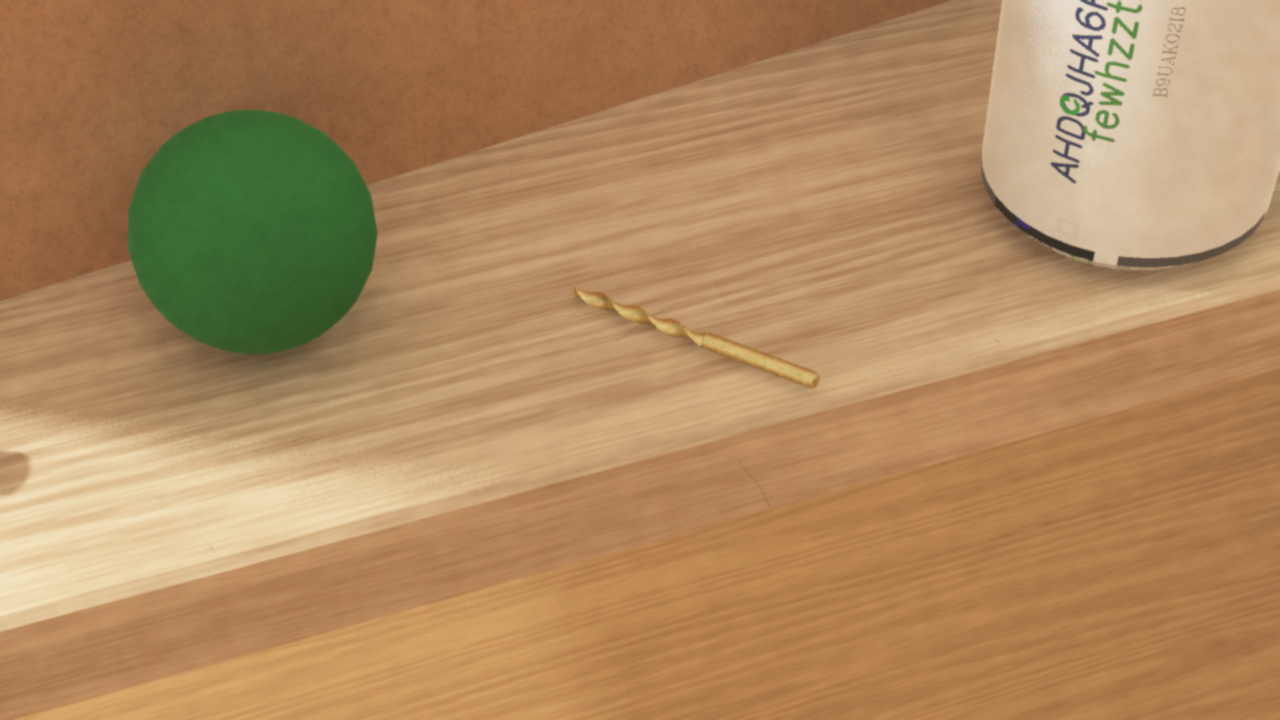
Q1. Ignore everything else; how wide is the ball at (252, 231)? Tell me briefly.
A1. 4.9 centimetres

Q2. In the actual world, the ball at (252, 231) is how far from the drill bit at (707, 340)? Tell me briefly.
A2. I'd say 9.6 centimetres.

Q3. What's the z-distance of the drill bit at (707, 340) from the camera? Tell me briefly.
A3. About 36.0 centimetres from the camera.

